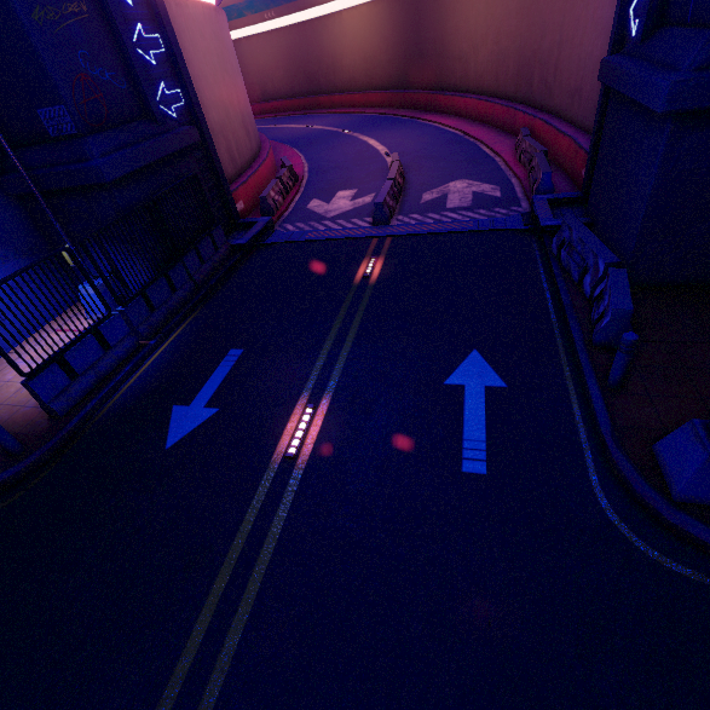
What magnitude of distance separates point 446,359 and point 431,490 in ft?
9.74

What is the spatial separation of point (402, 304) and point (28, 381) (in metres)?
8.24

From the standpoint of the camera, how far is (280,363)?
8828 mm

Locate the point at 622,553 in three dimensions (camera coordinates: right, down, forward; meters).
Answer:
(3.29, 2.44, 4.86)

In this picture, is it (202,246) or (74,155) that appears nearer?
(74,155)

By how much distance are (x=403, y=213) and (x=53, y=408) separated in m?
12.3

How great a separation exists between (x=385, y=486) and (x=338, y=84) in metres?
44.6

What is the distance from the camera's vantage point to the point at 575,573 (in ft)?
15.7

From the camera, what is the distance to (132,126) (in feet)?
35.8

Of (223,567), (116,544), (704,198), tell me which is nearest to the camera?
(223,567)

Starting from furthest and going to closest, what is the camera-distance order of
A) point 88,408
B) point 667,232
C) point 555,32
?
point 555,32 > point 88,408 > point 667,232

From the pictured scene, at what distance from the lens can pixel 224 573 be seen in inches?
215

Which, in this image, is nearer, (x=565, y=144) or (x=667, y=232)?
(x=667, y=232)

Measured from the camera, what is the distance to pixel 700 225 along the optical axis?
7.45 meters

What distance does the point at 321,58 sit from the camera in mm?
38669

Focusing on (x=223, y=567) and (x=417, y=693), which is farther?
(x=223, y=567)

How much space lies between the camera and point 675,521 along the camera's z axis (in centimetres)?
485

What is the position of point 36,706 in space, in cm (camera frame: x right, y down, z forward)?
(-372, 411, 466)

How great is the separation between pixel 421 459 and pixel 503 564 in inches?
72.4

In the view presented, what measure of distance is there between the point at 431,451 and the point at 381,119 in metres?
32.7

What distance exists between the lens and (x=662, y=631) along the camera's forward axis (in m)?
4.24

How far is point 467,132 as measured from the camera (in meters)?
22.3

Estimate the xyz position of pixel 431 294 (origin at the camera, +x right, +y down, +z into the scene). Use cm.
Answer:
(197, -158, 999)
